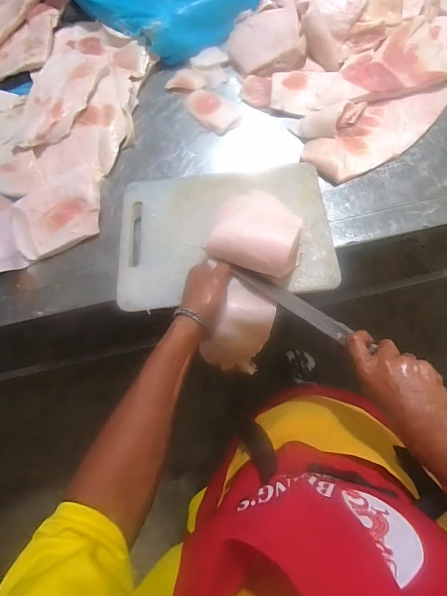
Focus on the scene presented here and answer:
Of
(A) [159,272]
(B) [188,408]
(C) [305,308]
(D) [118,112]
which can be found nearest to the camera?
(C) [305,308]

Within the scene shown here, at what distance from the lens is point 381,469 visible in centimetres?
41.5

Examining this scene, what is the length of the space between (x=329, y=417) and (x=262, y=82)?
1.984 ft

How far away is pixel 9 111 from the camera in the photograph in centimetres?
64.3

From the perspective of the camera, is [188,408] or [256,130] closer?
[256,130]

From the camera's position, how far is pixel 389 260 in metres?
1.405

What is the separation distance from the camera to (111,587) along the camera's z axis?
0.298m

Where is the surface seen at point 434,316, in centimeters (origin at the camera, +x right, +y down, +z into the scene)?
(80.4, 6.4, 126.7)

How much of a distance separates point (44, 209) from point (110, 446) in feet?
1.330

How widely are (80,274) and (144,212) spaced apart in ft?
0.510

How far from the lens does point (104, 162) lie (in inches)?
23.87

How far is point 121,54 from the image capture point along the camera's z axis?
2.054 ft

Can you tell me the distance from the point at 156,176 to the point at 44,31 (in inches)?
16.17

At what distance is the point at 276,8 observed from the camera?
1.936 ft

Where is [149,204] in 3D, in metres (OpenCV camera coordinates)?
(-0.128, -0.165, 0.574)

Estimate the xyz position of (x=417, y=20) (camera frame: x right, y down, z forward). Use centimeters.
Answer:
(36.8, -52.6, 56.0)

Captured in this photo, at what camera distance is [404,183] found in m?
0.550

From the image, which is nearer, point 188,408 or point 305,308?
point 305,308

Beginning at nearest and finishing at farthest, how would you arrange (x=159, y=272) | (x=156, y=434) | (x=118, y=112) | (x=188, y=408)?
(x=156, y=434) < (x=159, y=272) < (x=118, y=112) < (x=188, y=408)

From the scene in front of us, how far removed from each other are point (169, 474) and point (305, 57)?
51.79 inches

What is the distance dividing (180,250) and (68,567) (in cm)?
38.1

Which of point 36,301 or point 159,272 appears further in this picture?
point 36,301

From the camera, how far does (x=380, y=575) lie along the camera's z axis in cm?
23.9
